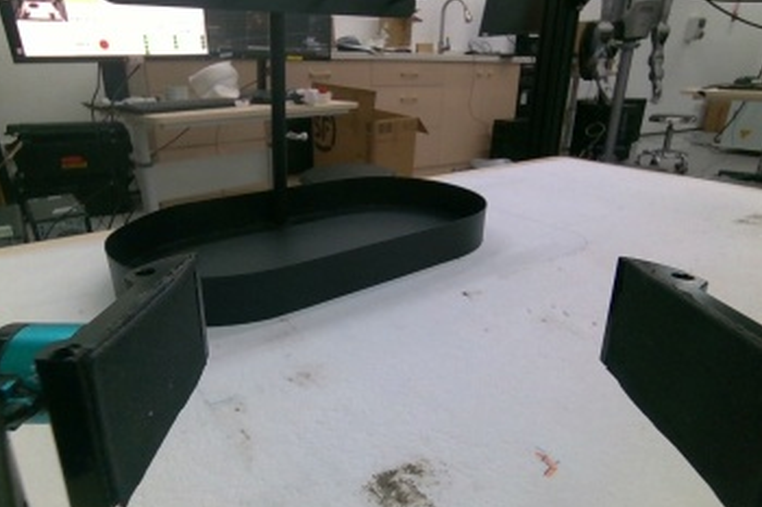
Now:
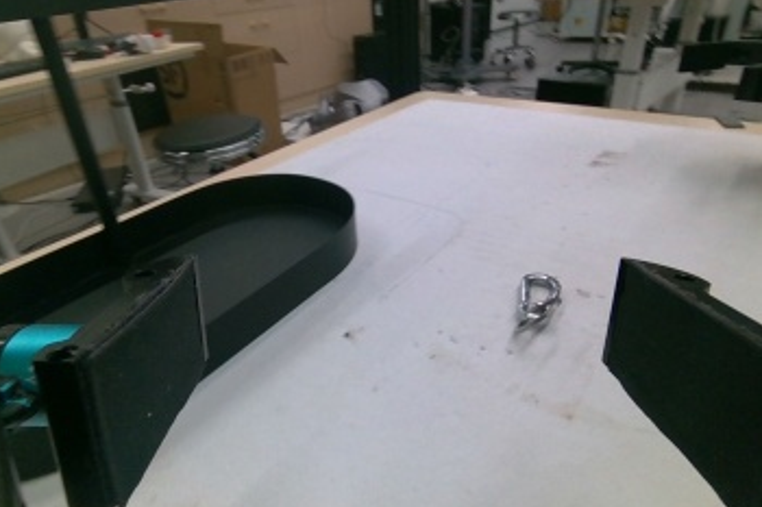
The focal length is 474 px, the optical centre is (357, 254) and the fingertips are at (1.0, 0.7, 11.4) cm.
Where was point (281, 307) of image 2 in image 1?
[410, 264]
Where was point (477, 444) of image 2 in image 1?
[579, 381]
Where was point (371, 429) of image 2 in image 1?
[478, 353]
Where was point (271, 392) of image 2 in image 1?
[392, 315]
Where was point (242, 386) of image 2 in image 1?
[368, 308]
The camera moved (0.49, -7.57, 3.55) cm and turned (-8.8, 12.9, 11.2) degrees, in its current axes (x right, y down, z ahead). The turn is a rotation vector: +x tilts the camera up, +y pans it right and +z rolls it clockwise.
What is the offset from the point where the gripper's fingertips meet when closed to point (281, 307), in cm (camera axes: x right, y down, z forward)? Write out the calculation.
In image 1: (410, 264)
Lens distortion: small
Without the rotation = (410, 264) rotated by (8.8, -12.9, -11.2) degrees = (297, 191)
Parallax in y = 191 - 307 = -116 px
Pixels from centre = 191 - 254 = -63 px
Depth = (focal length * move down - pixels from centre * move ahead) / parallax = (474 * (-7.57) - (-63) * 3.55) / (-116) = (-3588.18 - (-223.65)) / (-116) = -3364.53 / (-116) = 29.0 cm
Right of the camera = (x - centre x) * depth / focal length = (281 - 357) * 29.0 / 474 = -4.6 cm
Down from the camera = (y - centre y) * depth / focal length = (307 - 254) * 29.0 / 474 = 3.2 cm
From the fingertips = (right, down, depth) - fingertips = (-4.6, 3.2, 29.0) - (1.0, 0.7, 11.4) = (-5.6, 2.5, 17.6) cm
Between the fingers? no
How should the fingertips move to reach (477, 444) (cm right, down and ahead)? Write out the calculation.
In image 1: (579, 381)
Lens distortion: small
Without the rotation = (579, 381) rotated by (8.8, -12.9, -11.2) degrees = (468, 268)
Parallax in y = 268 - 444 = -176 px
Pixels from centre = 268 - 254 = 14 px
Depth = (focal length * move down - pixels from centre * move ahead) / parallax = (474 * (-7.57) - 14 * 3.55) / (-176) = (-3588.18 - 49.7) / (-176) = -3637.88 / (-176) = 20.7 cm
Right of the camera = (x - centre x) * depth / focal length = (477 - 357) * 20.7 / 474 = 5.2 cm
Down from the camera = (y - centre y) * depth / focal length = (444 - 254) * 20.7 / 474 = 8.3 cm
From the fingertips = (right, down, depth) - fingertips = (5.2, 8.3, 20.7) - (1.0, 0.7, 11.4) = (4.2, 7.6, 9.3) cm
Between the fingers? no
